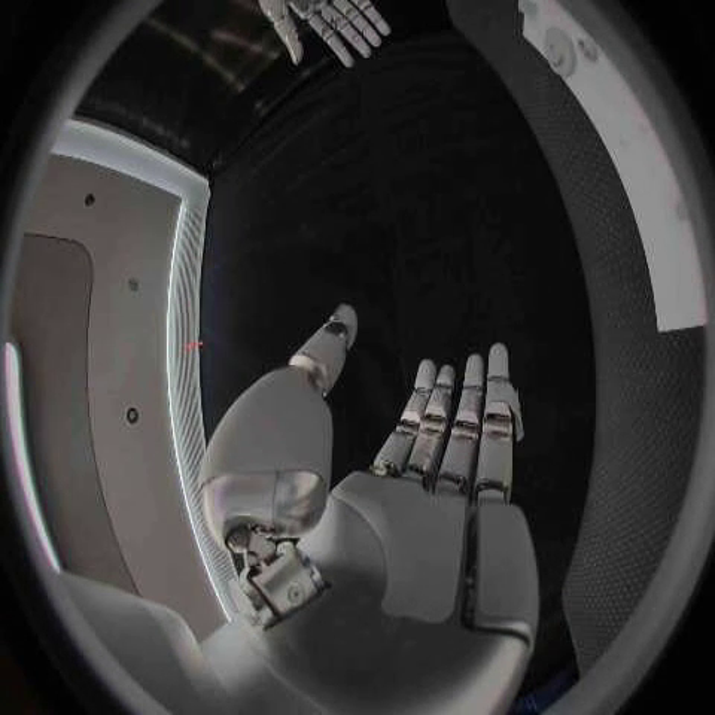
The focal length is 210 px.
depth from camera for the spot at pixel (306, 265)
roughly 0.733 m
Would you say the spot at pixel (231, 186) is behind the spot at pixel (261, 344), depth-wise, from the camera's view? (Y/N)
Y
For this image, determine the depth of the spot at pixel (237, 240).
roughly 0.970 m
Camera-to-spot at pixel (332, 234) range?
roughly 0.688 m
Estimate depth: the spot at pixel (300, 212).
roughly 0.767 m
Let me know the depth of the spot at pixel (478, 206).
roughly 0.482 m
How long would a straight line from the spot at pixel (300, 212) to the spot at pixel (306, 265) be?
roughly 0.228 m
